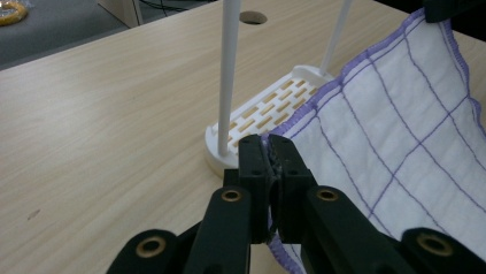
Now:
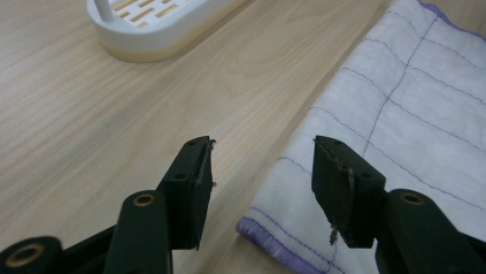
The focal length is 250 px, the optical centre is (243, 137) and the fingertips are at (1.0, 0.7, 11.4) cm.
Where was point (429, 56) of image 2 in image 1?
out of view
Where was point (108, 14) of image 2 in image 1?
[224, 149]
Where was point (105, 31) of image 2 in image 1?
[218, 162]
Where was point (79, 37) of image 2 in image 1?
[191, 153]
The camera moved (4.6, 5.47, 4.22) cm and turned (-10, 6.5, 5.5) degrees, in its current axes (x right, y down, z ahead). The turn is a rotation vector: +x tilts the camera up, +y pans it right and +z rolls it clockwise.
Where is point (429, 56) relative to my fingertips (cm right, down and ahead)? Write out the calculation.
In image 1: out of view, so can't triangulate
Depth by eye ≈ 20.3 cm
Right of the camera = (x - centre x) · depth / focal length = (429 - 243) · 20.3 / 250 = 15.1 cm
Down from the camera = (y - centre y) · depth / focal length = (56 - 137) · 20.3 / 250 = -6.6 cm
From the fingertips = (right, down, depth) - fingertips = (15.1, -6.6, 20.3) - (1.0, 0.7, 11.4) = (14.1, -7.3, 8.9) cm
If I closed now, would that point be between the fingertips? no
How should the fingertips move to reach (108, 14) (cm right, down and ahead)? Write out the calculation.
In image 1: (224, 149)
Lens distortion: small
Without the rotation = (224, 149) rotated by (10, -6.5, -5.5) degrees = (194, 108)
Parallax in y = 108 - 14 = 94 px
Pixels from centre = 108 - 137 = -29 px
Depth = (focal length · move down - pixels from centre · move ahead) / parallax = (250 · 5.47 - (-29) · 4.22) / 94 = (1367.5 - (-122.38)) / 94 = 1489.88 / 94 = 15.8 cm
Right of the camera = (x - centre x) · depth / focal length = (108 - 243) · 15.8 / 250 = -8.5 cm
Down from the camera = (y - centre y) · depth / focal length = (14 - 137) · 15.8 / 250 = -7.8 cm
From the fingertips = (right, down, depth) - fingertips = (-8.5, -7.8, 15.8) - (1.0, 0.7, 11.4) = (-9.5, -8.5, 4.4) cm
If I closed now, would that point be between the fingertips? no
